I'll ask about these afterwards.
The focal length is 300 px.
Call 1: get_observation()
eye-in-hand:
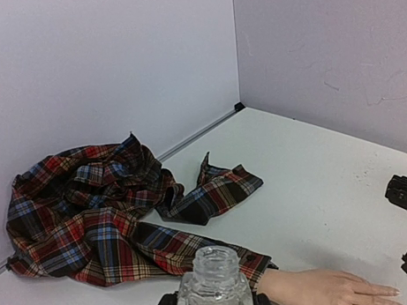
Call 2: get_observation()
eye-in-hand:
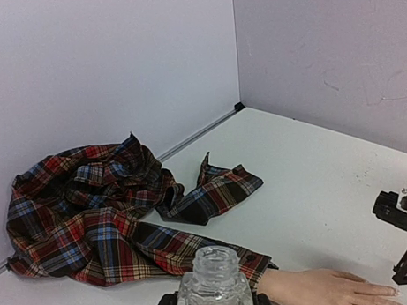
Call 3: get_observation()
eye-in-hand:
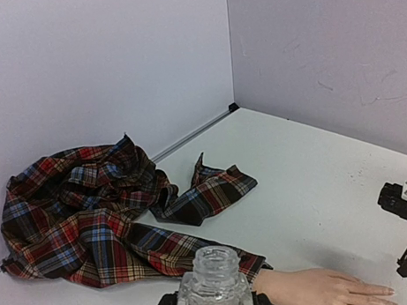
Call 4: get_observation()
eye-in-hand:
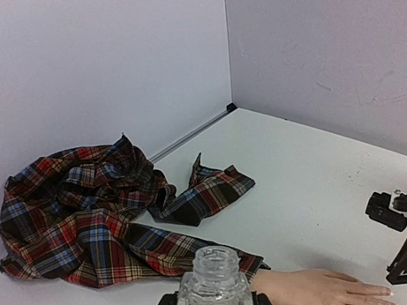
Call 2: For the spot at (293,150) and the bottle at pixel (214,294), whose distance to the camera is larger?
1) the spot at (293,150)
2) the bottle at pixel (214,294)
1
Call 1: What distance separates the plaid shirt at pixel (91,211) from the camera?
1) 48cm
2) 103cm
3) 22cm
1
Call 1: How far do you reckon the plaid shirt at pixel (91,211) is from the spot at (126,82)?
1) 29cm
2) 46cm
1
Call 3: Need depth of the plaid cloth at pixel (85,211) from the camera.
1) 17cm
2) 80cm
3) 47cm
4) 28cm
3
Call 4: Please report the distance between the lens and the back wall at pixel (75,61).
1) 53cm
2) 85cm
1
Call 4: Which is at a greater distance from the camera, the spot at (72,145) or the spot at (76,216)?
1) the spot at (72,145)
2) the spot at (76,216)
1
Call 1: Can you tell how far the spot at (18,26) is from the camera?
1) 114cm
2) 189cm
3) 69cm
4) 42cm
4
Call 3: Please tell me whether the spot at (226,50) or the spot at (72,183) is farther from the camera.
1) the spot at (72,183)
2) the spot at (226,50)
2
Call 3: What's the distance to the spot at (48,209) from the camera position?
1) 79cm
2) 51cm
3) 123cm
2
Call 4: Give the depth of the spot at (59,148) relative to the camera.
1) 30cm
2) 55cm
2
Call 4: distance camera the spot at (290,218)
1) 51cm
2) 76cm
1
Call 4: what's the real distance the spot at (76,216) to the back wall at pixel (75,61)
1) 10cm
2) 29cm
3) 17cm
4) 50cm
2
